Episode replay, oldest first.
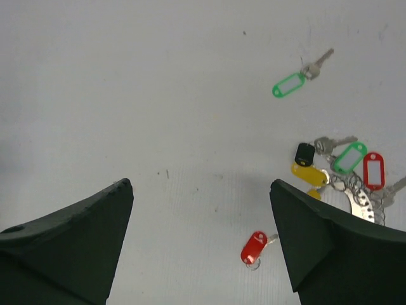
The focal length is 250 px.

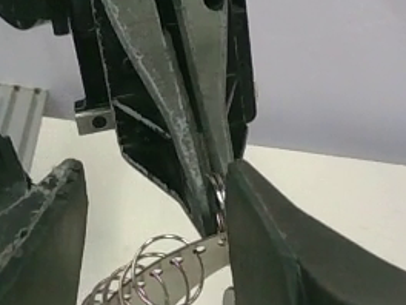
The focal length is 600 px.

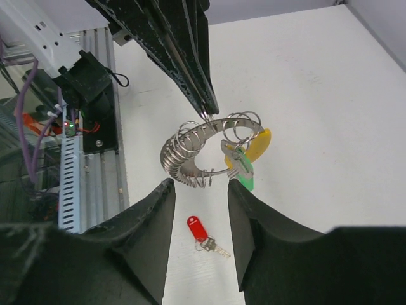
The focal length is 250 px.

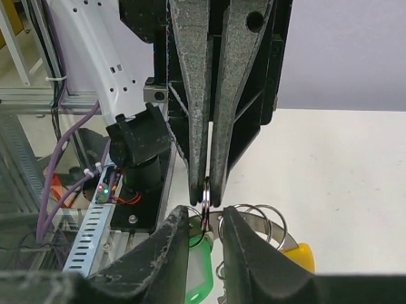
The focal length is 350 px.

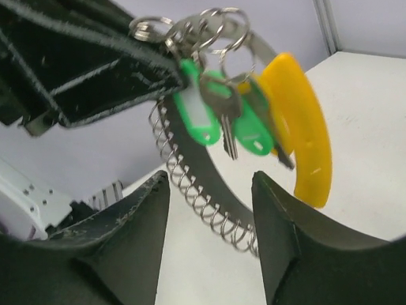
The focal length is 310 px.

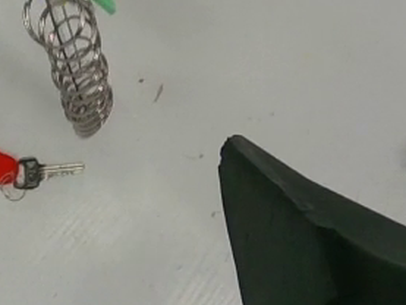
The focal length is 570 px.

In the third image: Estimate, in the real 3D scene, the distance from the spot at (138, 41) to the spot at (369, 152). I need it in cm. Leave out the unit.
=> 52.4
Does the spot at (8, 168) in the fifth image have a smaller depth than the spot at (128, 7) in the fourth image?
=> No
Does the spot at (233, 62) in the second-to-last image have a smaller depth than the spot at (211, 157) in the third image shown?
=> No
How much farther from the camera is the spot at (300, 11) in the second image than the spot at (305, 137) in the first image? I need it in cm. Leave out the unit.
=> 46.5
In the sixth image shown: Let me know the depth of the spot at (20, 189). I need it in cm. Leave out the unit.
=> 40.8
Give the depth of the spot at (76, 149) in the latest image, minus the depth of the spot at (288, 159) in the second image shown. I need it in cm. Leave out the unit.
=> -45.0
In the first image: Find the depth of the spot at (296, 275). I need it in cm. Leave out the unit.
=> 11.0
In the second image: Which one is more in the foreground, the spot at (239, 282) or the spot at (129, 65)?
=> spot at (239, 282)
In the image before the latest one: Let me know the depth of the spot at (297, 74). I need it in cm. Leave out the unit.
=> 12.3
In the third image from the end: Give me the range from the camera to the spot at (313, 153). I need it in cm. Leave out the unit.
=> 65.7
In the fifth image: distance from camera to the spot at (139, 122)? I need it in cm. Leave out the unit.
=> 78.5
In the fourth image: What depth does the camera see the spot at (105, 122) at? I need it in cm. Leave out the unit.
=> 50.4
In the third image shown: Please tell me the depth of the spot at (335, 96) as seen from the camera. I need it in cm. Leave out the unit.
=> 57.3
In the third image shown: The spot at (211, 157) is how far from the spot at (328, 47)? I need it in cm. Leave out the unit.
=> 45.9
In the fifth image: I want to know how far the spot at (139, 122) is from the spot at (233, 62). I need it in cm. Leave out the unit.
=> 28.8
